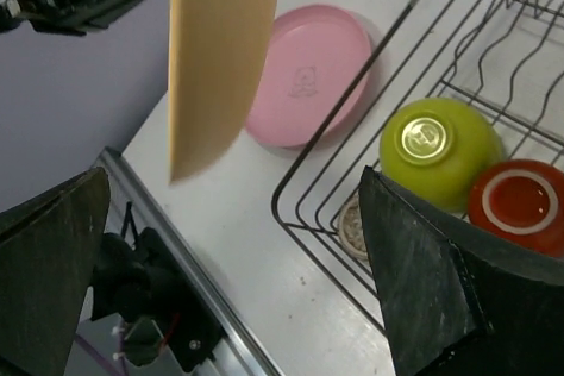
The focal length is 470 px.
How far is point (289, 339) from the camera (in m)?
0.504
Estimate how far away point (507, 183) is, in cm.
36.3
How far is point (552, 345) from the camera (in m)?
0.055
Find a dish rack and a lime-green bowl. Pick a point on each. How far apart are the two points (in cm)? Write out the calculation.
Dish rack: at (509, 29), depth ≈ 48.4 cm
Lime-green bowl: at (438, 144), depth ≈ 40.6 cm
Gap in the image plane ≈ 15.8 cm
Depth gap = 48.4 − 40.6 = 7.8 cm
Total distance = √(gap in the image plane² + depth gap²) = √(15.8² + 7.8²) = 17.6 cm
